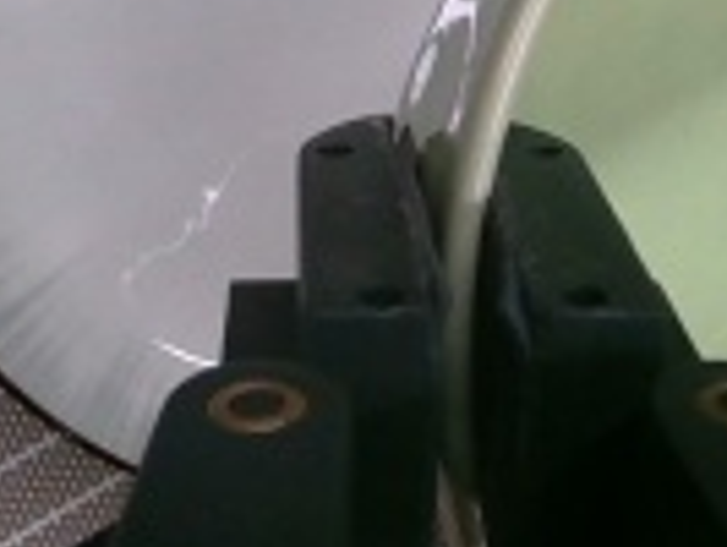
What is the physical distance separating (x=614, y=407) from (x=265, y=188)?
160 millimetres

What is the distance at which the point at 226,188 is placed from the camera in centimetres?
23.2

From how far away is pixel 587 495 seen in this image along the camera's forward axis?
0.269 ft

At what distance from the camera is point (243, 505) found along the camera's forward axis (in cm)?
6.5

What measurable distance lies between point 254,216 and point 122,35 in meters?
0.04

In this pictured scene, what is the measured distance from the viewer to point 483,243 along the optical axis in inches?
3.66

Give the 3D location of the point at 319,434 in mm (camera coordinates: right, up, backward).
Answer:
(-3, -9, -71)

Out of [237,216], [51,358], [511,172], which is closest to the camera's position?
[511,172]

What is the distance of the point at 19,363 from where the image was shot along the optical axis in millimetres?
199

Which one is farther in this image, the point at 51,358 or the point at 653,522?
the point at 51,358

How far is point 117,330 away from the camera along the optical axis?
0.22 meters

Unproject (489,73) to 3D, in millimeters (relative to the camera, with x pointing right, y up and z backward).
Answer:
(9, 15, -90)

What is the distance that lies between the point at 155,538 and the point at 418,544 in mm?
25

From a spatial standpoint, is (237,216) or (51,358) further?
(237,216)

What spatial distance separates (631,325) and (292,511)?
2.7 cm

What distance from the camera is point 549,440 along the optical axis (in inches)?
3.15

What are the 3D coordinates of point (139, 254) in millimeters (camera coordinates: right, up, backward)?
(-43, 4, -226)

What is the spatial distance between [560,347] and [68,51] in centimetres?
16.8

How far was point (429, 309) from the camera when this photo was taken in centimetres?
8.0

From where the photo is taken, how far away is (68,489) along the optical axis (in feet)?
0.75

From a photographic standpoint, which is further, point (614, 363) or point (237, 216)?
point (237, 216)

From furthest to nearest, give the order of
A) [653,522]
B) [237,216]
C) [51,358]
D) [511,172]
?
[237,216]
[51,358]
[511,172]
[653,522]
